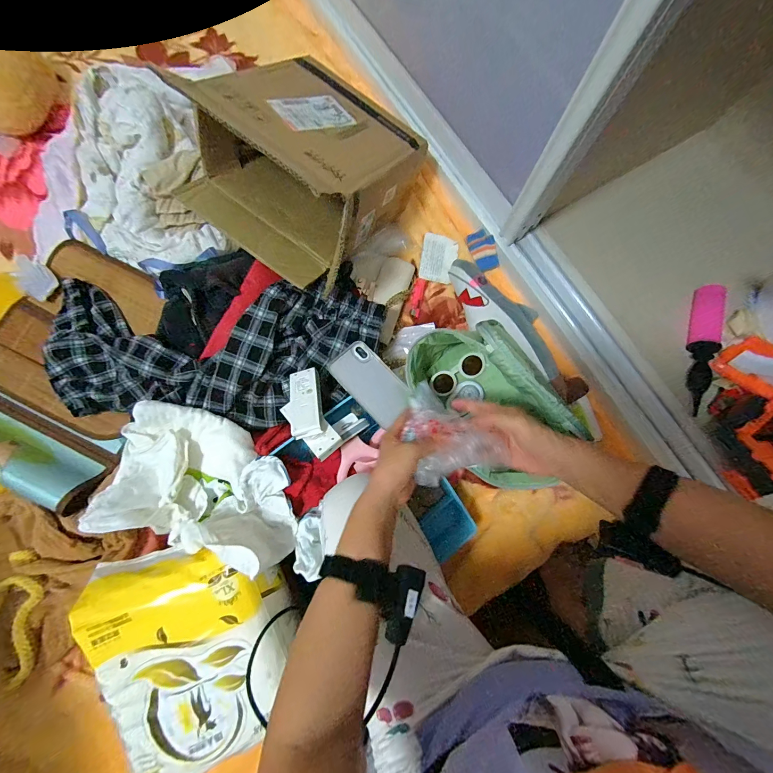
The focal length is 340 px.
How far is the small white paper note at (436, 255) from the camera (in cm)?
72.3
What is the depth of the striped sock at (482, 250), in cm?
71.4
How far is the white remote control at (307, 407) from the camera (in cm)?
53.7
